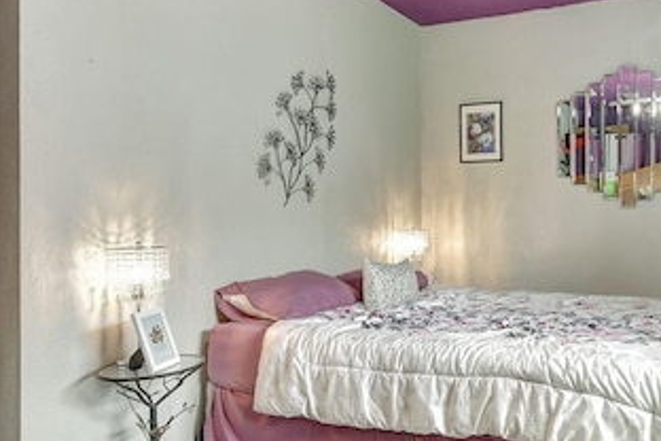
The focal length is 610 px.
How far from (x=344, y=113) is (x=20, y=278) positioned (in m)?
2.13

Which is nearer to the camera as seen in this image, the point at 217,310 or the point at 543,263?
the point at 217,310

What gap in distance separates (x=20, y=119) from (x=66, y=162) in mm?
209

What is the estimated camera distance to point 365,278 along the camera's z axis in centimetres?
329

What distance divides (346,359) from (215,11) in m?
1.74

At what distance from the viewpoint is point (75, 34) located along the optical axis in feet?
8.07

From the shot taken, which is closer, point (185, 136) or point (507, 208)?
point (185, 136)

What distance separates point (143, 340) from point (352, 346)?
78 centimetres

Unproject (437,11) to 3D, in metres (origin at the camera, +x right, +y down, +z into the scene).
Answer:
(0.80, -1.54, 4.40)

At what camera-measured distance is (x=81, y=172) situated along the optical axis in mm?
2489

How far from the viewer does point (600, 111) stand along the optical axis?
392 centimetres

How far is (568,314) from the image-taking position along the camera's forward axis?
286cm

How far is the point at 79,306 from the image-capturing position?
2492mm

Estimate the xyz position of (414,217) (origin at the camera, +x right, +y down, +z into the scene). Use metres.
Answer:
(0.67, -0.03, 4.69)

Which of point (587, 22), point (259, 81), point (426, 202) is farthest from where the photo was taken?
point (426, 202)

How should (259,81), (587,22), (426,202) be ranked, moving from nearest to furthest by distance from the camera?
(259,81) → (587,22) → (426,202)

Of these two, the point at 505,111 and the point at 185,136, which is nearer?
the point at 185,136

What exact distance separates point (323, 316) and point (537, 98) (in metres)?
2.39

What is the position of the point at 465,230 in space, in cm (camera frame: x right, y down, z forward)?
(105, 7, 457)

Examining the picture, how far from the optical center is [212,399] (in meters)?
2.90

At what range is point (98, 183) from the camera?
8.35 feet

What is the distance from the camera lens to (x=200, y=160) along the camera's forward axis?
295cm

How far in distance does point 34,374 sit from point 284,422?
37.3 inches
